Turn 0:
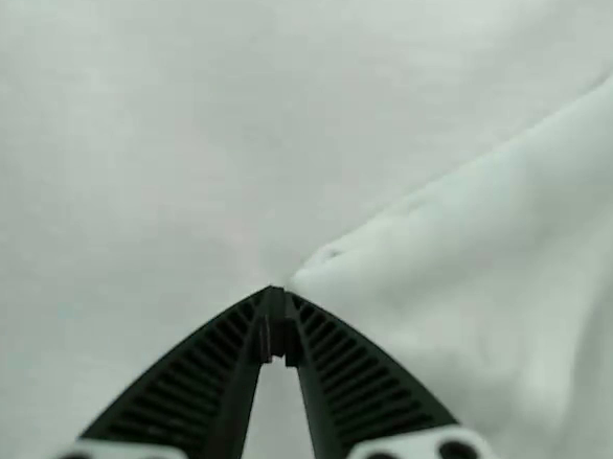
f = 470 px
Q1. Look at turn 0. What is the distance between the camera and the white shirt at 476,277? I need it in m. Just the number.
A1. 0.154

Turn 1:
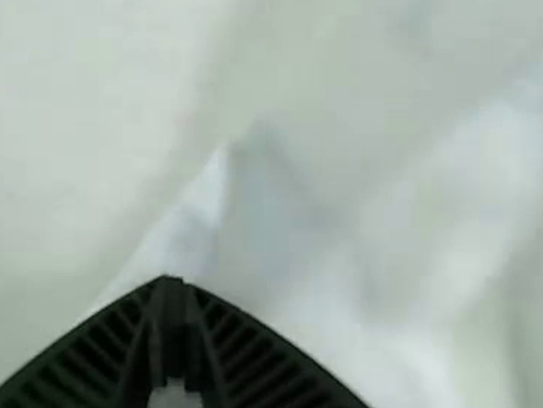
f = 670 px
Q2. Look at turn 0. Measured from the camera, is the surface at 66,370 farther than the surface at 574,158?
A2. yes

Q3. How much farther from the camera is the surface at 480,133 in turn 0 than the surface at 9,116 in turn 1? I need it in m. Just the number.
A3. 0.026

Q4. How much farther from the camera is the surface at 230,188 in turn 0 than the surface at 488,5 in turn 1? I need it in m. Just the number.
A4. 0.035

